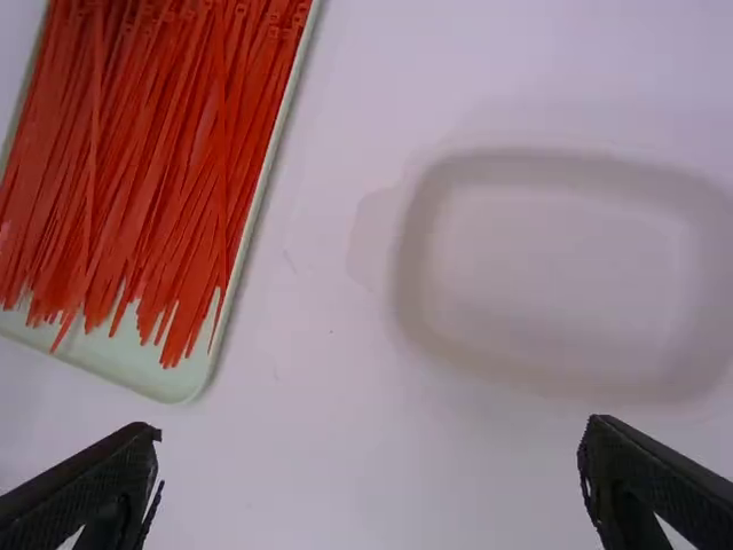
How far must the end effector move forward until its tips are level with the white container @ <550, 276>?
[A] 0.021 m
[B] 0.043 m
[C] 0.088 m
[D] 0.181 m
D
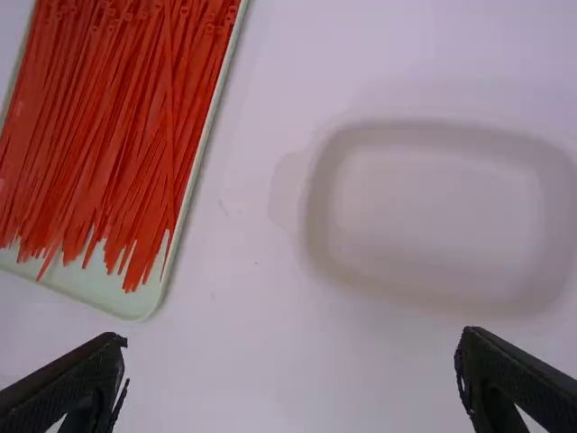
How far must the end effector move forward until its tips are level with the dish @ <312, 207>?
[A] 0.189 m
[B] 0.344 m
A
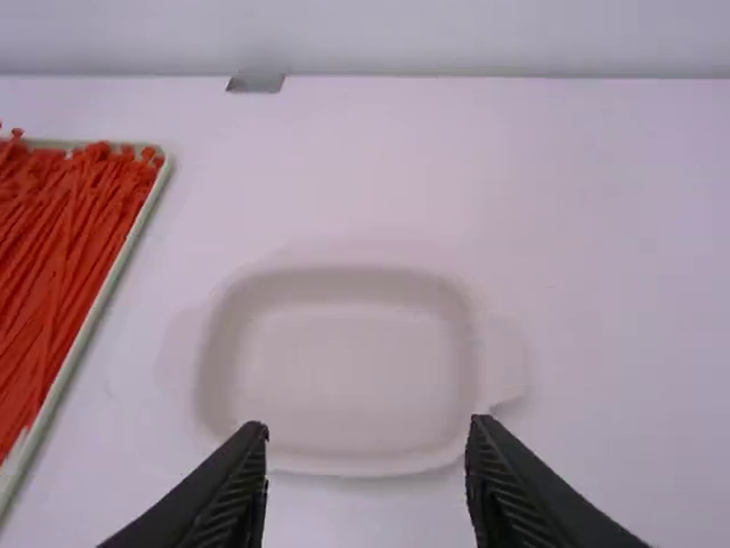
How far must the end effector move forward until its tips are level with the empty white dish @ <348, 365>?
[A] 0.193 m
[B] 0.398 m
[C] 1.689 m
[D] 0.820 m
A
